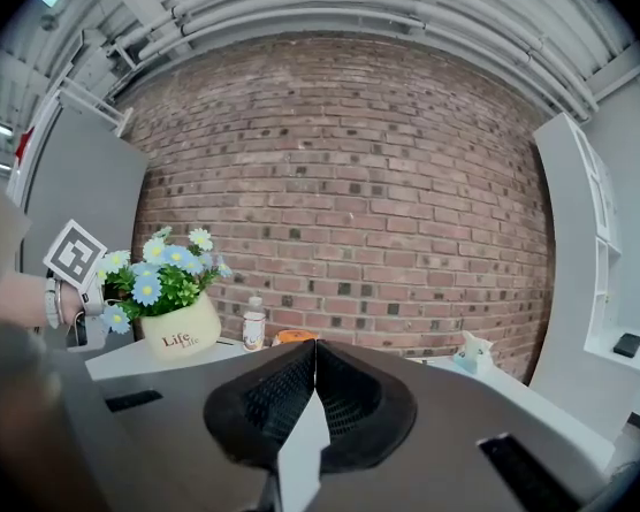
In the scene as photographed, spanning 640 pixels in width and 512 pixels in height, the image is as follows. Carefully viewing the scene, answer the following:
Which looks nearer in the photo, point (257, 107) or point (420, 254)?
point (420, 254)

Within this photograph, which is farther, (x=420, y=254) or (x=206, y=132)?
(x=206, y=132)

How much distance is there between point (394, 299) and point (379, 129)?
65.6 centimetres

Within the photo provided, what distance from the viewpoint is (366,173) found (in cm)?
58.7

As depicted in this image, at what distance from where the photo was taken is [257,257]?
1.963 ft

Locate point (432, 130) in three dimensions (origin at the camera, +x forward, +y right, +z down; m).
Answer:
(0.578, 0.478, -0.536)

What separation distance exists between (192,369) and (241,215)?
2.064 ft

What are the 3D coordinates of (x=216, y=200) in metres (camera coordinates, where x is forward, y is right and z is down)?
(0.614, -0.406, -0.220)

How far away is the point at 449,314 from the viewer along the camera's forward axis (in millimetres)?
552

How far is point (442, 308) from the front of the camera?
0.554 meters

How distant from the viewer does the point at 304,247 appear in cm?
59.0

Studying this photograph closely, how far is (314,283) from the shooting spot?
23.01 inches

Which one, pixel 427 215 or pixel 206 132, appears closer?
pixel 427 215

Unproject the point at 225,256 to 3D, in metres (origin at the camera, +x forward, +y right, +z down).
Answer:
(0.605, -0.356, -0.001)

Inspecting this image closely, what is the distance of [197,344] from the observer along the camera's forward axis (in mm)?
215

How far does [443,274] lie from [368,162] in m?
0.492

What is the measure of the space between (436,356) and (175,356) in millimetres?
794

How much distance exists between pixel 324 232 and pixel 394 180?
325 millimetres

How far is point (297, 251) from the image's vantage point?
0.591 metres

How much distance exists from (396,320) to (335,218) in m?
0.417

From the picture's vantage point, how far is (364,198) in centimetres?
58.5
